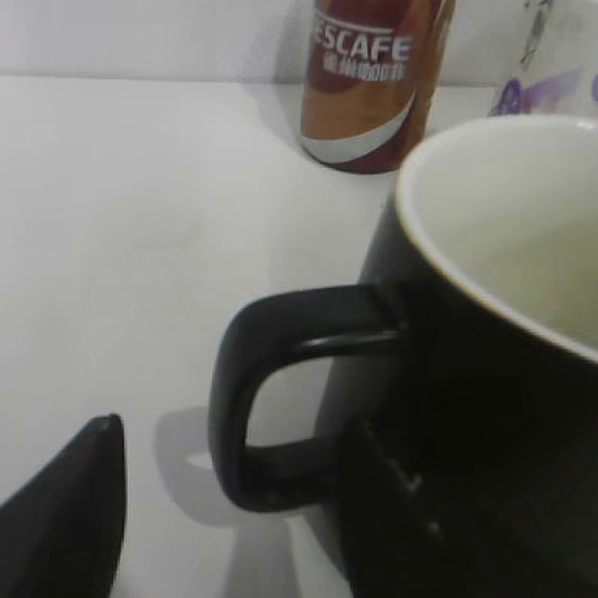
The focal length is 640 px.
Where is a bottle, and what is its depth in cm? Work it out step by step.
Location: (377, 48)
Edges: (308, 74), (433, 90)
Size in pixels = sqrt((433 - 308)**2 + (90 - 74)**2) = 126 px
Actual size ~ 5.3 cm
Distance = focal length * actual size / size in pixels = 640 * 5.3 / 126 = 26.9 cm
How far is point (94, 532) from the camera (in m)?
0.113
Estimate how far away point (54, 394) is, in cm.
18.7
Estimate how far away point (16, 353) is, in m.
0.199
